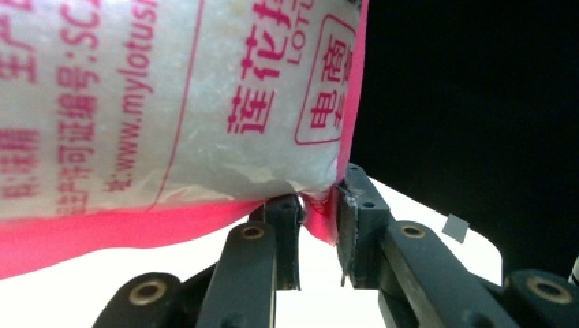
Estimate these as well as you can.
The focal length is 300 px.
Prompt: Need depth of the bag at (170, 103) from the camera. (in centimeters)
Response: 5.5 centimeters.

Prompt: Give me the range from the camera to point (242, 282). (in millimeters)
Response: That's 55 millimeters.

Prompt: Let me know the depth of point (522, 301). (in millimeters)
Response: Somewhere near 55 millimeters.

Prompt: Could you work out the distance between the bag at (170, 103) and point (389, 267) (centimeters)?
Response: Around 6.2 centimeters, point to point.

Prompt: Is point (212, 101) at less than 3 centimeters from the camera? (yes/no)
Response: No.

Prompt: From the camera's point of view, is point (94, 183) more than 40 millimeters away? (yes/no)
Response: Yes.

